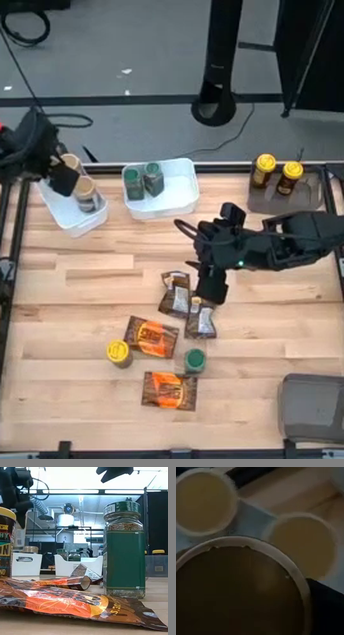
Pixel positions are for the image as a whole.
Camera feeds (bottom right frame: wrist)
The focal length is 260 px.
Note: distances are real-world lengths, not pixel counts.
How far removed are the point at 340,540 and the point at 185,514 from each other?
0.19 metres

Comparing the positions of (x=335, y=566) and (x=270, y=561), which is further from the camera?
(x=335, y=566)

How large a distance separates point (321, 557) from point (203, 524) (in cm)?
8.8

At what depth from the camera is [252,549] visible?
98mm

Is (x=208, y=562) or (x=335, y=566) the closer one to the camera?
(x=208, y=562)

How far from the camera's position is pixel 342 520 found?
0.32 meters

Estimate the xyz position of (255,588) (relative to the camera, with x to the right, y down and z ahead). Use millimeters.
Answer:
(-2, 14, 98)

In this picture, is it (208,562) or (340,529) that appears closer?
(208,562)

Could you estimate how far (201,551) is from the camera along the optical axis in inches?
3.81

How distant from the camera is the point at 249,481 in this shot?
320 mm

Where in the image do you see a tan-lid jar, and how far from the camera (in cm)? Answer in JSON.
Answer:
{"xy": [231, 610], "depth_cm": 9.7}

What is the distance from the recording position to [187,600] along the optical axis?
0.09 metres

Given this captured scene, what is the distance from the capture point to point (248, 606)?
98 millimetres

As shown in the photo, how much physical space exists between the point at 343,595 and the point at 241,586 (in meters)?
0.04

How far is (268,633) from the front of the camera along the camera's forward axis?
0.322 ft

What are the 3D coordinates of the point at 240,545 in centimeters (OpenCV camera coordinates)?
(-0.8, -0.2, 9.8)

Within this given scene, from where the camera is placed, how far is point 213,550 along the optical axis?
9.7 cm

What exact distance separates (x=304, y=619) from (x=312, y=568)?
9.8 cm
